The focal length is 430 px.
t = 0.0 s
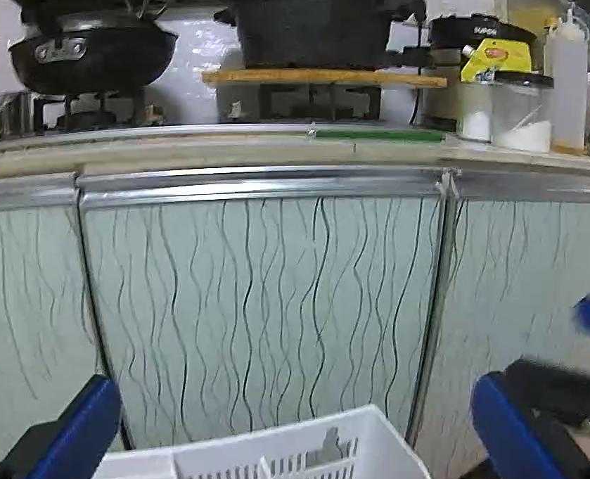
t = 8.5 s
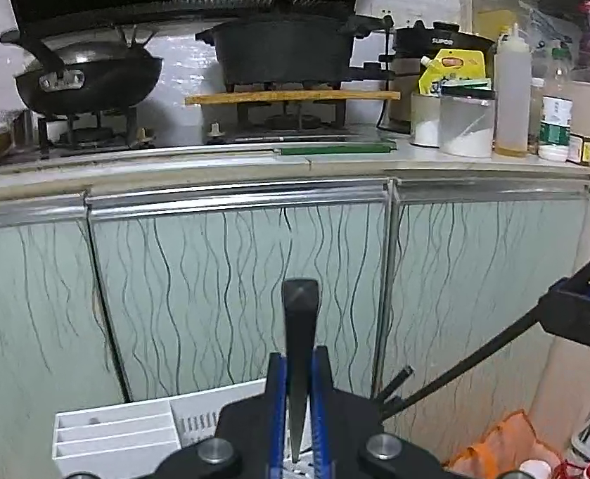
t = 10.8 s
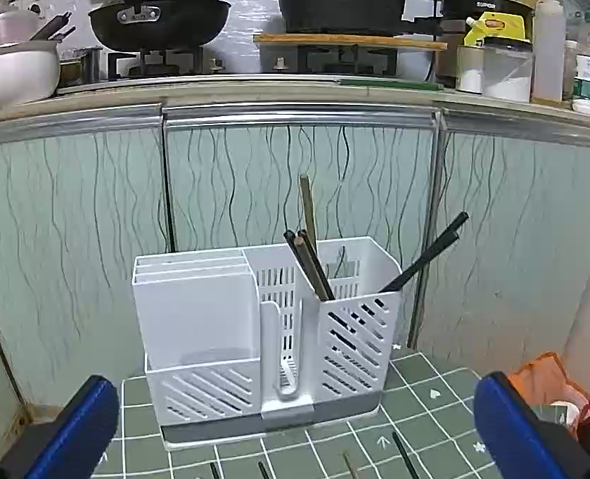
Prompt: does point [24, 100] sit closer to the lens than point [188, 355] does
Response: no

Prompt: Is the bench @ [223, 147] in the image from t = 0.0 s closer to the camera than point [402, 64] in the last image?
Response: yes

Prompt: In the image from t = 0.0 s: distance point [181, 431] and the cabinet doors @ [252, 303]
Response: 23.8 cm

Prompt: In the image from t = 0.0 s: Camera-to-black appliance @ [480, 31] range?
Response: 75.3 cm

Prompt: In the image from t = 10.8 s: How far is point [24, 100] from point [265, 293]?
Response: 57.0 cm

